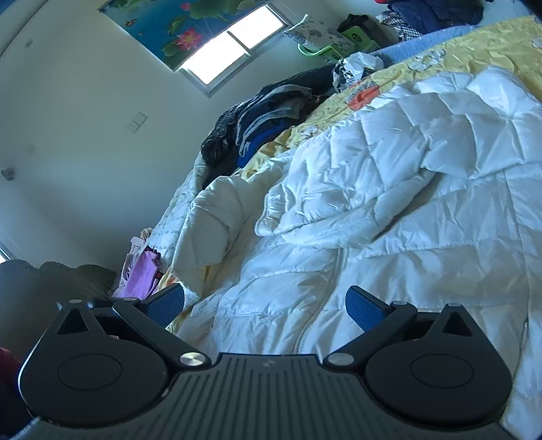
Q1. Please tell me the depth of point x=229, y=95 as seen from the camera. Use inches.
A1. 76.5 in.

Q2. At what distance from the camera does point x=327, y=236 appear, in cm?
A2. 25.3 cm.

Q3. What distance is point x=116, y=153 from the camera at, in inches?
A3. 70.8 in.

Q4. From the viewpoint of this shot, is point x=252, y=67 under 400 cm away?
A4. Yes.

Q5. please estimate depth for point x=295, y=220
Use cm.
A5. 29.6 cm.

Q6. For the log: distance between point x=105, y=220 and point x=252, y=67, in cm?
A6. 188.1 cm.

